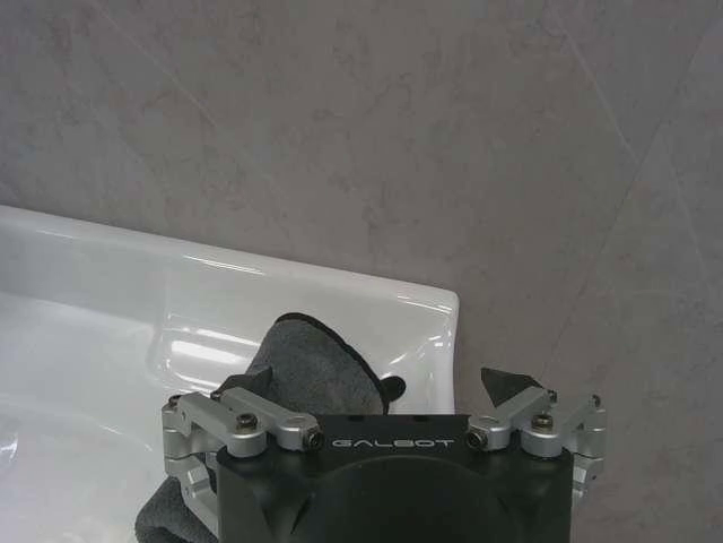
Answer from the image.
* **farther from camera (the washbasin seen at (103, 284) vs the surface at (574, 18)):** The washbasin seen at (103, 284)
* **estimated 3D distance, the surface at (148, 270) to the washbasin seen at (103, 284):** 43 millimetres
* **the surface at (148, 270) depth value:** 338 millimetres
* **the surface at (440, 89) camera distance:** 272 millimetres
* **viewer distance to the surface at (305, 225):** 330 millimetres
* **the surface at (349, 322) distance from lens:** 329 millimetres
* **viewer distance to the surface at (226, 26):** 270 millimetres
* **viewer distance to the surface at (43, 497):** 275 millimetres
